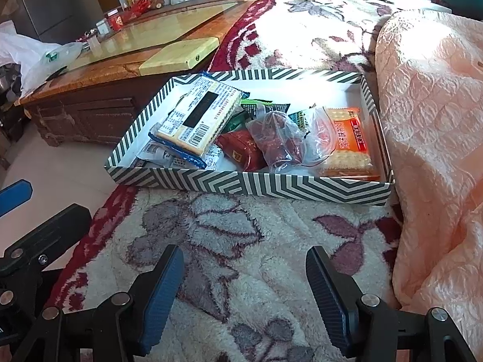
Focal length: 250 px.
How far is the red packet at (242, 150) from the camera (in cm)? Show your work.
Real size ≈ 3.4 cm
Endpoints: (229, 159), (255, 142)
Apparent size = sqrt((255 - 229)^2 + (159 - 142)^2) = 31 px
Distance from the camera = focal length * real size / apparent size = 250 * 3.4 / 31 = 27.4 cm
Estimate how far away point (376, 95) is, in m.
0.315
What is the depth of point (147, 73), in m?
0.559
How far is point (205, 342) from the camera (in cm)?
18.0
